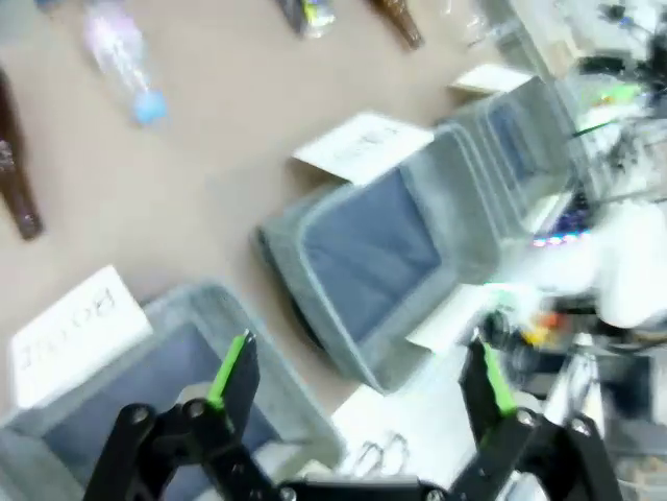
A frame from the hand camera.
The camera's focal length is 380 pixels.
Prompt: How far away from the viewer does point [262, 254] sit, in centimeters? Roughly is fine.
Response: Roughly 40 cm from the viewpoint.

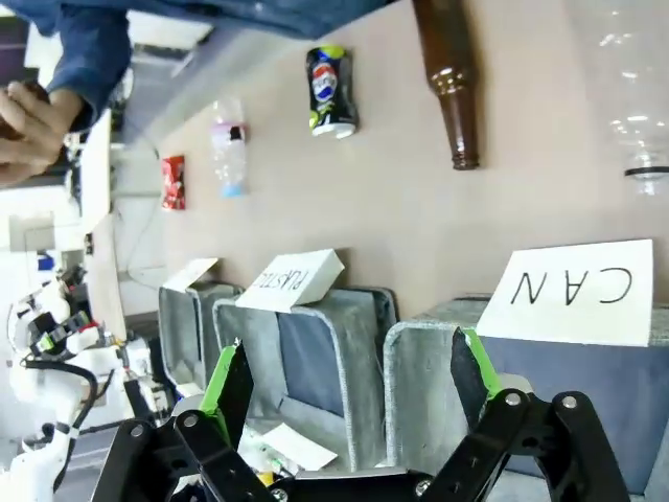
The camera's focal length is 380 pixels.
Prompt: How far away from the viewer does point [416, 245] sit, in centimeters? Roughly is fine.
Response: Roughly 40 cm from the viewpoint.

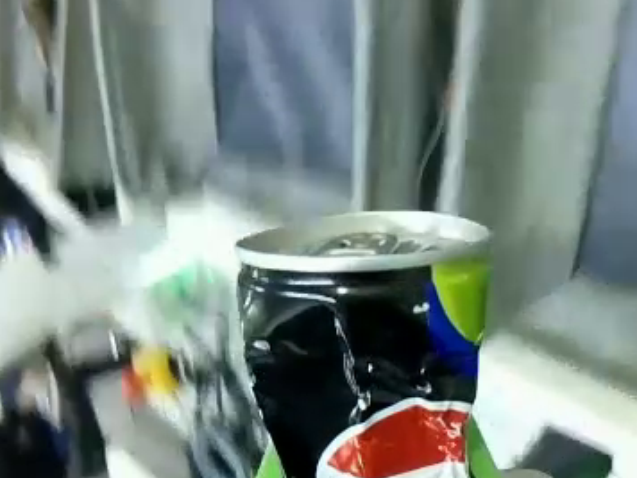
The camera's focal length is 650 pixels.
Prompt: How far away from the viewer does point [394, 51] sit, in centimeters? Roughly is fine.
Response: Roughly 32 cm from the viewpoint.

